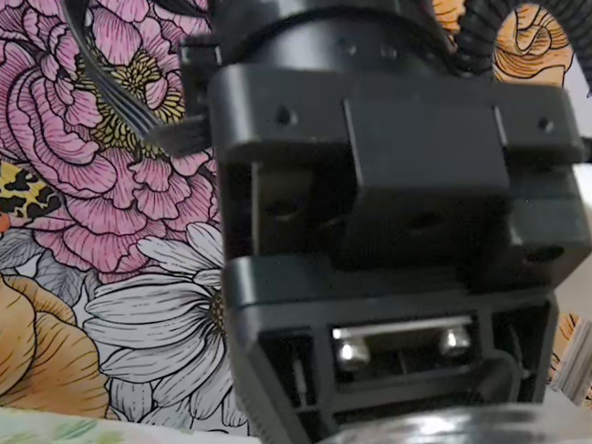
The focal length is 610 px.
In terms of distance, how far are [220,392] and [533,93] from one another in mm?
682

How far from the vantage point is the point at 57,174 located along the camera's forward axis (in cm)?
69.2

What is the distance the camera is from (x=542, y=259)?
0.123m

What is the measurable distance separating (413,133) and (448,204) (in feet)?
0.044

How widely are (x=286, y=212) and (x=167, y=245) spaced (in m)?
0.600

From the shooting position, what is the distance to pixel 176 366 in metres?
0.747

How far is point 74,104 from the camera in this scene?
67.7 centimetres

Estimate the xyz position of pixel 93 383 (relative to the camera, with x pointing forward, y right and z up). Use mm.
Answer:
(748, -211, -170)

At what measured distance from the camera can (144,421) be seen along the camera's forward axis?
30.04 inches

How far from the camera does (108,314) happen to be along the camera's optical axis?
72.9 cm

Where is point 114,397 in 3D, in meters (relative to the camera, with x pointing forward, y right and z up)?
(0.752, -0.193, -0.186)

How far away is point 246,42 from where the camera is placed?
16.3 cm

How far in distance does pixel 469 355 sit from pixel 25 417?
63.5 cm

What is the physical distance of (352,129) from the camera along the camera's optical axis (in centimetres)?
11.7

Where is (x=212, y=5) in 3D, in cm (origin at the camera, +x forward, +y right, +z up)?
(18.2, -1.7, 4.8)

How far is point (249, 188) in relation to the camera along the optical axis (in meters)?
0.128

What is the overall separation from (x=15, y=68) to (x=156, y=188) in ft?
0.437
